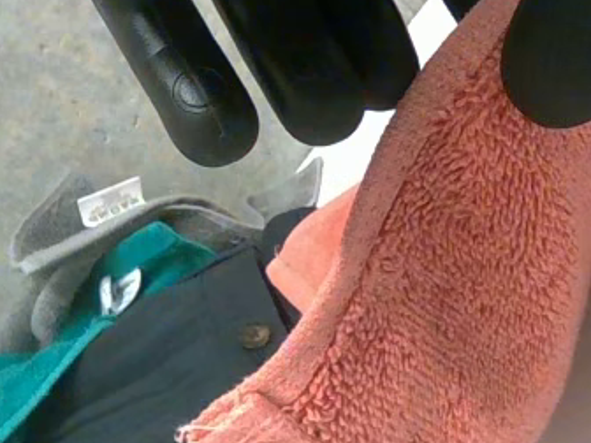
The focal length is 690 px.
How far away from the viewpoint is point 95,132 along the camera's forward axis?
25.84 inches

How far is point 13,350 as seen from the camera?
0.562m

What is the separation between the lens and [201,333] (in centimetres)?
39.5

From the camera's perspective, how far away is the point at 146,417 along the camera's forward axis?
1.181 feet

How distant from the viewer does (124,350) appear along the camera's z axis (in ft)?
1.343

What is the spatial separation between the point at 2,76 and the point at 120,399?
36.6 cm

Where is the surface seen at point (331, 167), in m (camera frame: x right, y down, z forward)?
(0.033, -0.048, 0.614)

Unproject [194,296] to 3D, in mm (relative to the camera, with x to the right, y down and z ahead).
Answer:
(-58, 43, 428)

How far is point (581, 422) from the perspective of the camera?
224mm

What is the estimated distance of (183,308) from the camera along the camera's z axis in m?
0.421

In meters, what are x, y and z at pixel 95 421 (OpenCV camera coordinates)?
(-0.099, 0.100, 0.379)

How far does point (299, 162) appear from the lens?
69.9cm

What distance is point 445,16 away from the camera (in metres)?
0.602
